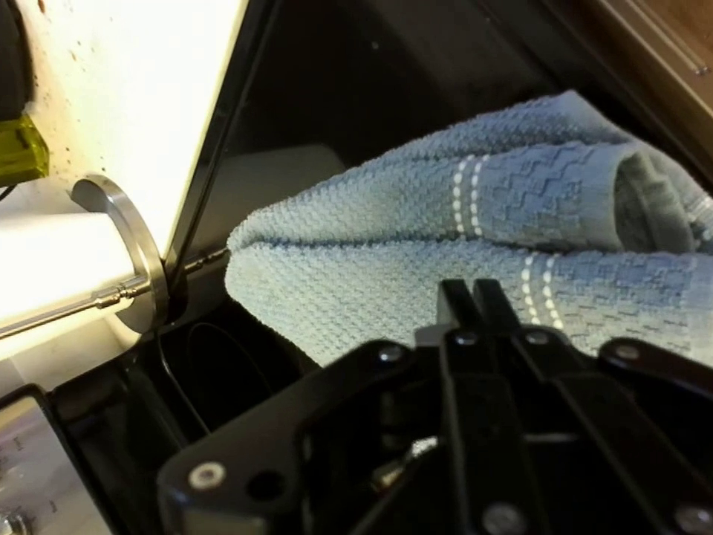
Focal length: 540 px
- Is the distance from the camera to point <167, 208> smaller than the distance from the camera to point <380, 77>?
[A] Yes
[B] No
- B
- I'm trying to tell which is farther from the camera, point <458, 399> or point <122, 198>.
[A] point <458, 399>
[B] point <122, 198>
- B
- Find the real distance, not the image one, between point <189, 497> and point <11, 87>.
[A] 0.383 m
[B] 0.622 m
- B
